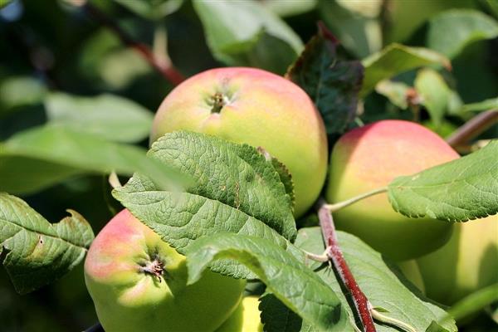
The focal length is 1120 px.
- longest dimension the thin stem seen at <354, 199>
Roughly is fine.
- 1 inch
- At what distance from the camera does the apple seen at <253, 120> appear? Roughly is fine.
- 17 inches
